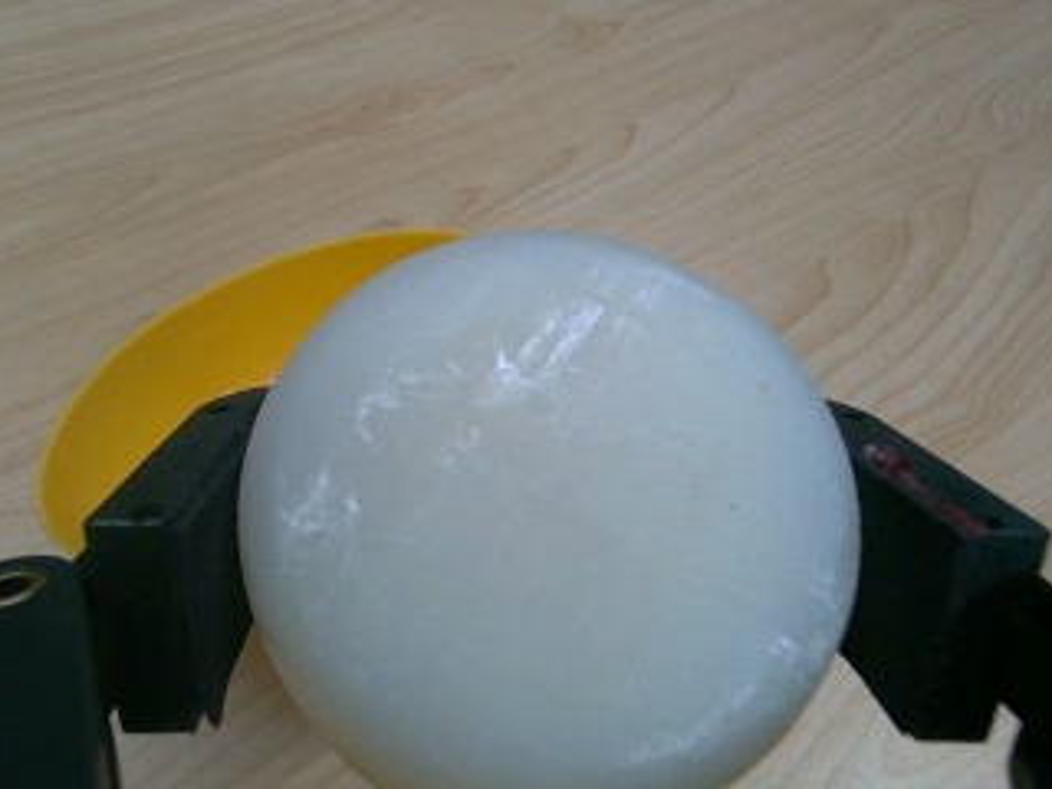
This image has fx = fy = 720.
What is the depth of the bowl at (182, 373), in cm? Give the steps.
Real size ~ 9.1 cm
Edges: (37, 500), (353, 237)
Size in pixels = sqrt((353 - 37)**2 + (500 - 237)**2) = 411 px
Depth = focal length * real size / size in pixels = 720 * 9.1 / 411 = 15.9 cm
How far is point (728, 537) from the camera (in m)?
0.06
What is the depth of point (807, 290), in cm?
26.4
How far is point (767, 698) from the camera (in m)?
0.06
